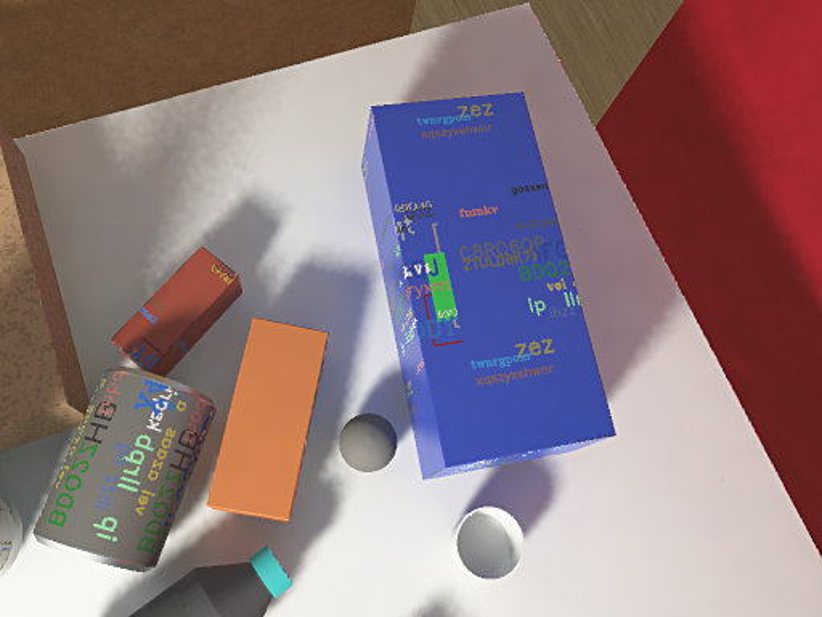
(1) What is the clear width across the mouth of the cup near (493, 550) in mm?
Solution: 44 millimetres
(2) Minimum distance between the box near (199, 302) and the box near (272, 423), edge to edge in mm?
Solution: 28 millimetres
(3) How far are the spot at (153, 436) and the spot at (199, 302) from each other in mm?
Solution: 101 millimetres
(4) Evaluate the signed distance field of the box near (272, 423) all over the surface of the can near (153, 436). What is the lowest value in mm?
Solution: 9 millimetres
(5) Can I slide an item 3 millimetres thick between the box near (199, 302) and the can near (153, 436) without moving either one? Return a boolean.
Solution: true
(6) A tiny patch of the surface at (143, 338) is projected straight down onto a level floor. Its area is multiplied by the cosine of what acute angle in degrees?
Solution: 0°
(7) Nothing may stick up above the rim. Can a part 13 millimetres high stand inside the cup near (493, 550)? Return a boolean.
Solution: true
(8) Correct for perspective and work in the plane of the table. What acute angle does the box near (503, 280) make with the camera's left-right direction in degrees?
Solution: 79°
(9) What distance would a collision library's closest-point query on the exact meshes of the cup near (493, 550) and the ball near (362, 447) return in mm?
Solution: 61 millimetres
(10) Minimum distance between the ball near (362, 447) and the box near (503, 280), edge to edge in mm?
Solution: 15 millimetres
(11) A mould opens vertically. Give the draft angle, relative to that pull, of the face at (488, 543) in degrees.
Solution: 90°
